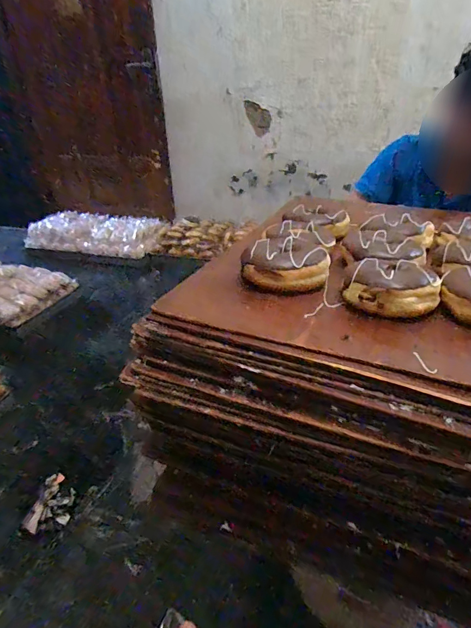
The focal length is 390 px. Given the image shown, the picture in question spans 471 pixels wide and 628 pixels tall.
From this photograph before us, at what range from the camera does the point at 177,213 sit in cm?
249.7

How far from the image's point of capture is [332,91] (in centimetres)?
195.0

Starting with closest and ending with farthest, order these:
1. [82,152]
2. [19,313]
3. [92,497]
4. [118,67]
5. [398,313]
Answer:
[398,313] → [92,497] → [19,313] → [118,67] → [82,152]

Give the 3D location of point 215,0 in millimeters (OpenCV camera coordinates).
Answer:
(-100, -1529, 1905)

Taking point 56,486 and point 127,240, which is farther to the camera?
point 127,240

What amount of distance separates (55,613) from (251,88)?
223.3cm

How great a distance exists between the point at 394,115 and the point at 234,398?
6.522 feet

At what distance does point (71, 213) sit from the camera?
98.01 inches

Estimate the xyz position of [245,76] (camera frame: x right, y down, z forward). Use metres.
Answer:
(0.053, -1.252, 2.058)

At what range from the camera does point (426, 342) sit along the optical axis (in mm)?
349

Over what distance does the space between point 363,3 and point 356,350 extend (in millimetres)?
2054

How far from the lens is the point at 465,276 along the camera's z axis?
1.268 feet

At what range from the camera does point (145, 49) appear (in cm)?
211.1

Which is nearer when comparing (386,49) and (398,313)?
(398,313)

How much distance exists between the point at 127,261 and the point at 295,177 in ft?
3.373

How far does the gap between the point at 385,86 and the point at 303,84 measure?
39.6 cm

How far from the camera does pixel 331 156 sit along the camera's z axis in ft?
6.743

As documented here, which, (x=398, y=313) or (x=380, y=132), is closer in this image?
(x=398, y=313)

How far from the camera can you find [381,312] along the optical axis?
0.379 m

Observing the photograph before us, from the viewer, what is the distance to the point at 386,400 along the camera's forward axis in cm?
30.9

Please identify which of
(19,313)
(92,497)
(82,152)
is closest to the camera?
(92,497)

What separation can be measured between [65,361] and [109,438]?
1.007 m

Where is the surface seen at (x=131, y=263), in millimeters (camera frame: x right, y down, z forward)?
(-567, -274, 2121)
